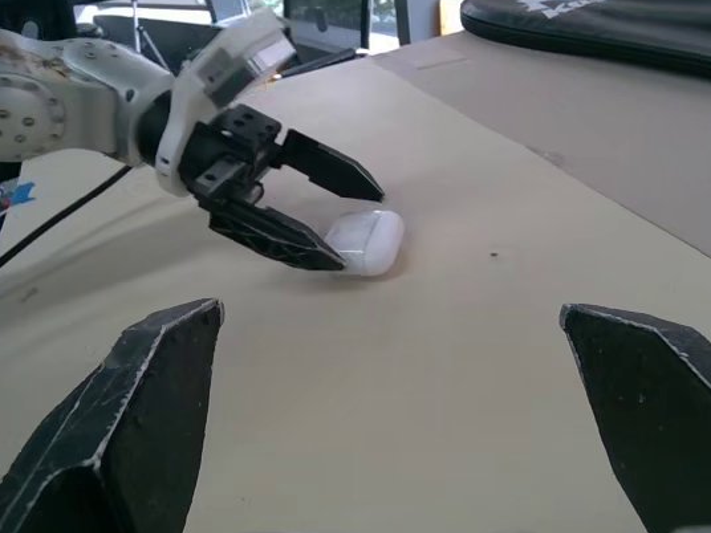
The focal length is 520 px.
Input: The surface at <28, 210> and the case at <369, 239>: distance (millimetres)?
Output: about 321 millimetres
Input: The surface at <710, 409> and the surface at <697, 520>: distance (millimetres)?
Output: about 15 millimetres
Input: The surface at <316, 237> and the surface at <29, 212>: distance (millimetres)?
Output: about 296 millimetres
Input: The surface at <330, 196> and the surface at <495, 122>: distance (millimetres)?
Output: about 159 millimetres
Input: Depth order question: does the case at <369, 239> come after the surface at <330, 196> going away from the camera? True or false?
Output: false
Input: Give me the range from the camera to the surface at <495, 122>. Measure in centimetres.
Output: about 42.5 centimetres
